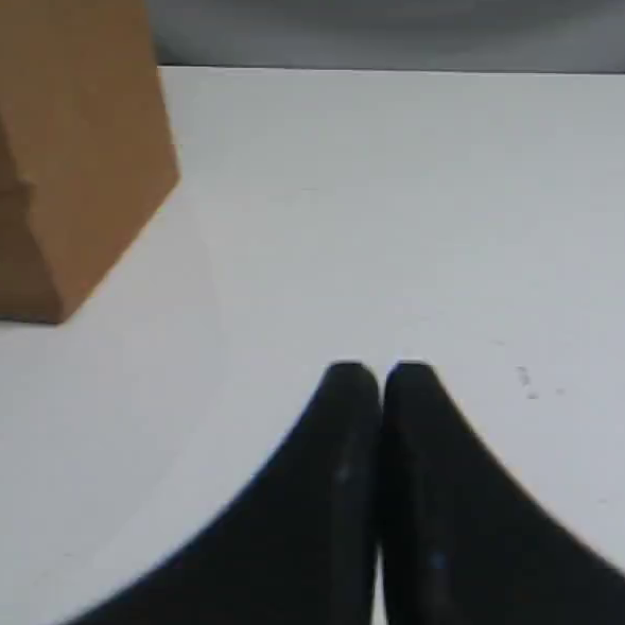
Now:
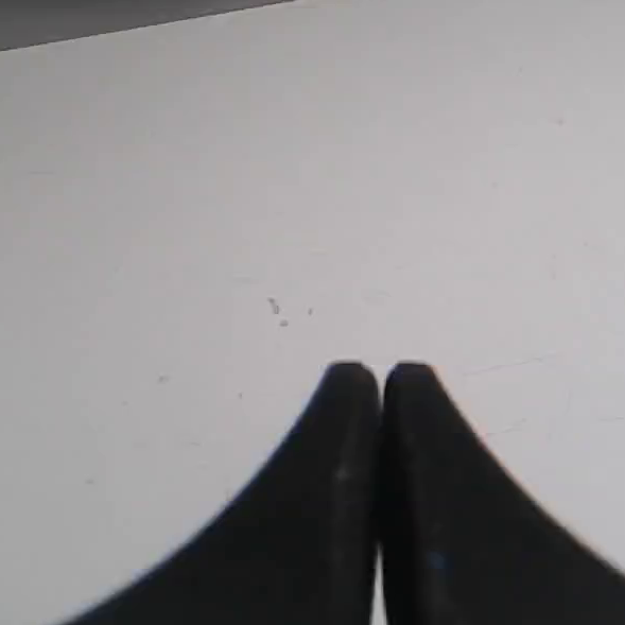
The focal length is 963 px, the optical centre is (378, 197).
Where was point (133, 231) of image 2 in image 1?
[392, 266]
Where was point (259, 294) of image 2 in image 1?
[507, 358]
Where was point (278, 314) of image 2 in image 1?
[524, 384]
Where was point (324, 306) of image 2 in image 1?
[571, 387]
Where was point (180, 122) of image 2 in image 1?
[448, 169]
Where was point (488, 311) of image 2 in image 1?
out of view
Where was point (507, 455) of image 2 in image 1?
out of view
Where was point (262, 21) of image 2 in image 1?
[539, 87]
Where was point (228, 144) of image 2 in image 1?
[492, 202]
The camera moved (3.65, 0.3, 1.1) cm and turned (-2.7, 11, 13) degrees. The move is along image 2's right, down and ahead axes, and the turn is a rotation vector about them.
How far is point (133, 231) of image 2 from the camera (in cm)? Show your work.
Same point in image 1: (392, 266)
Lens distortion: small
With the camera's turn undone = (392, 266) rotated by (2.7, -11, -13) degrees = (217, 238)
Disparity in x = 217 - 133 = 84 px
Pixels from centre = 217 - 378 = -161 px
Depth = (focal length * move right - pixels from centre * move ahead) / disparity = (963 * 3.65 - (-161) * 1.1) / 84 = (3514.95 - (-177.1)) / 84 = 3692.05 / 84 = 44.0 cm
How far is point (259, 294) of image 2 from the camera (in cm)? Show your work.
Same point in image 1: (507, 358)
Lens distortion: small
With the camera's turn undone = (507, 358) rotated by (2.7, -11, -13) degrees = (350, 299)
Disparity in x = 350 - 259 = 91 px
Pixels from centre = 350 - 378 = -28 px
Depth = (focal length * move right - pixels from centre * move ahead) / disparity = (963 * 3.65 - (-28) * 1.1) / 91 = (3514.95 - (-30.8)) / 91 = 3545.75 / 91 = 39.0 cm
